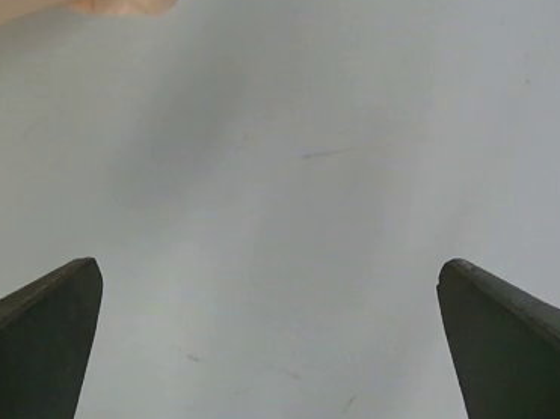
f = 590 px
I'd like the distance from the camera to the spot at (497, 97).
38.3 cm
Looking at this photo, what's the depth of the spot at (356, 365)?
37.7 cm
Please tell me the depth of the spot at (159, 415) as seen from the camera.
34.8 cm
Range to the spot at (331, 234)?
36.4 cm
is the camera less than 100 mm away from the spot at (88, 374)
no
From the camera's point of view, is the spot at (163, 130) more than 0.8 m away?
no
